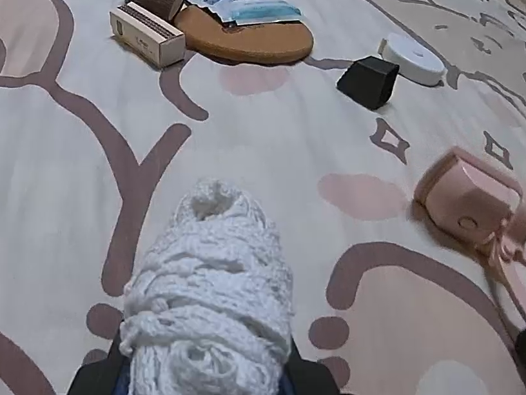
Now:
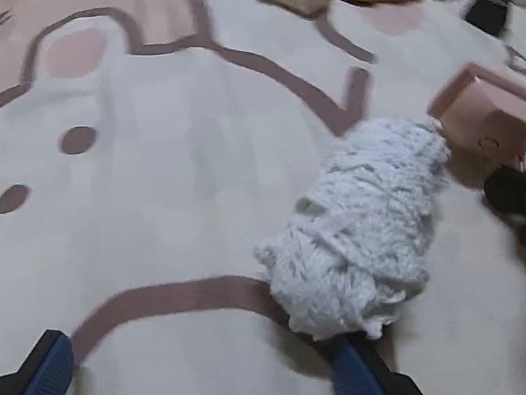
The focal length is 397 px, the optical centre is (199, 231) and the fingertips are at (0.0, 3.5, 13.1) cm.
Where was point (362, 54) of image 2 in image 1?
[194, 111]
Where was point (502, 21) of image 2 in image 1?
[383, 94]
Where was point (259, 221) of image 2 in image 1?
[8, 270]
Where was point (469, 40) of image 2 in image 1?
[334, 109]
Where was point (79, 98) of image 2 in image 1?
out of view
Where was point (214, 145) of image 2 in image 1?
[1, 187]
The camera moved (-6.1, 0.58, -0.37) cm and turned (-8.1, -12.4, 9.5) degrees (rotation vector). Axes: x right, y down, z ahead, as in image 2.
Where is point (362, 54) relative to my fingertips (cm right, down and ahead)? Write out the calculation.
In image 1: (194, 111)
Lens distortion: too large to triangulate
Estimated depth ~ 18.4 cm
Right of the camera ~ 8.7 cm
Down from the camera ~ -9.4 cm
From the fingertips = (right, down, depth) - fingertips = (8.7, -9.4, 18.4) - (0.0, 3.5, 13.1) = (8.7, -12.9, 5.3) cm
Between the fingers? no
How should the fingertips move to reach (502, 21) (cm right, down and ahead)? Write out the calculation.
In image 1: (383, 94)
Lens distortion: too large to triangulate
Estimated depth ~ 16.5 cm
Right of the camera ~ 18.7 cm
Down from the camera ~ -12.9 cm
From the fingertips = (right, down, depth) - fingertips = (18.7, -12.9, 16.5) - (0.0, 3.5, 13.1) = (18.7, -16.4, 3.4) cm
Between the fingers? no
